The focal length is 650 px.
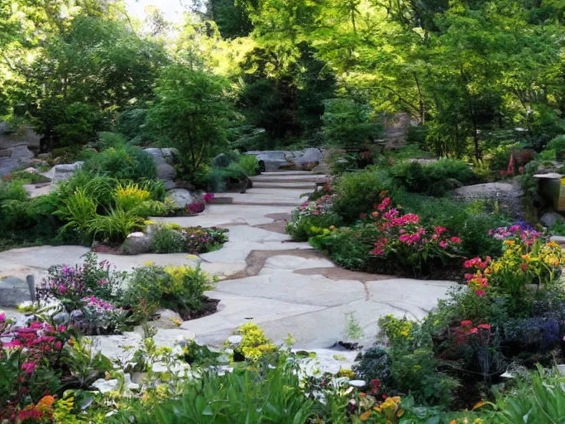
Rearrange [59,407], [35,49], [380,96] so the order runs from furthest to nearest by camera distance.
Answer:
[35,49] > [380,96] > [59,407]

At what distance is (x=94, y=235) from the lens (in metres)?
8.02

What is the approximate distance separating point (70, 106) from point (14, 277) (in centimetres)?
1167

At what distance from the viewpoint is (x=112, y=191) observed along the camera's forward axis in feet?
30.0

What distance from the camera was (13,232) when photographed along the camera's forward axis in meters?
8.60

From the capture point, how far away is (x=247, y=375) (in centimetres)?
268

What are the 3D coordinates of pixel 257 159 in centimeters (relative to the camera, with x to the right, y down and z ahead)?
(-61, -131, 1622)

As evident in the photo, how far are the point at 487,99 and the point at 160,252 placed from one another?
24.4 feet

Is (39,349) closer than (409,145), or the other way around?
(39,349)

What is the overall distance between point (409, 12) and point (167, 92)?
36.5 feet

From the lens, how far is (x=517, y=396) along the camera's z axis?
269cm

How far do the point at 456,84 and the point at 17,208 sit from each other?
8.07 meters

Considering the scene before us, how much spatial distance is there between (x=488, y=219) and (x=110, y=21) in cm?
1769

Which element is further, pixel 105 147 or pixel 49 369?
pixel 105 147

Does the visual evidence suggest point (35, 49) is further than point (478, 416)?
Yes

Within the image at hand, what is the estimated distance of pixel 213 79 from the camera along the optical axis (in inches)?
479

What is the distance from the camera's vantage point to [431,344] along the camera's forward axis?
11.8ft

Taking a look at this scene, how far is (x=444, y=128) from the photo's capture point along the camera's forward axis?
12.8 meters

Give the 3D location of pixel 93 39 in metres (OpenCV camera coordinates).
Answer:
(-5.86, -5.37, 20.55)

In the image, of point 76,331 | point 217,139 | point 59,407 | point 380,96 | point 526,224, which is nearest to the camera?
point 59,407

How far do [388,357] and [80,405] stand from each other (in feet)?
4.97

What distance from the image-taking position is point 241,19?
22221 millimetres

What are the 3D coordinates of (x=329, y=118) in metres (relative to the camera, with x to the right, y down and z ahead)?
(0.94, -1.87, 12.91)
